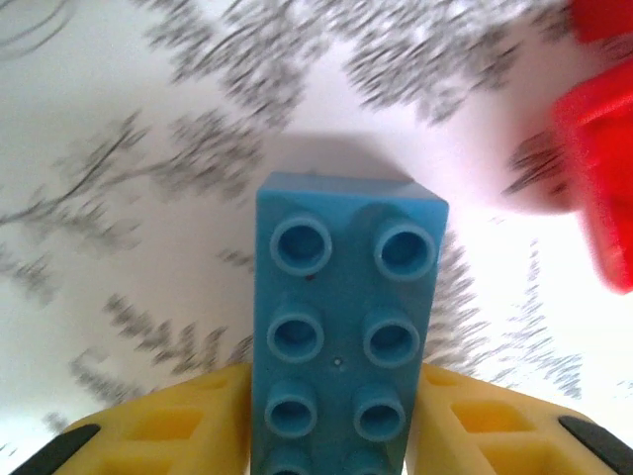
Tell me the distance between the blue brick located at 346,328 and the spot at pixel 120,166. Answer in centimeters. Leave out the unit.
5.6
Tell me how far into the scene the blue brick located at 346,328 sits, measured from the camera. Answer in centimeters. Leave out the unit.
7.1
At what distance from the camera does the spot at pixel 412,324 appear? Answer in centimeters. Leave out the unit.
6.9
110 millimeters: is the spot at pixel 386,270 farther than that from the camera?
no
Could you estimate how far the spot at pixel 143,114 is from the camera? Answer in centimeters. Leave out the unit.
7.5
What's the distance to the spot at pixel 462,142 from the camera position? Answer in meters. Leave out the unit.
0.079
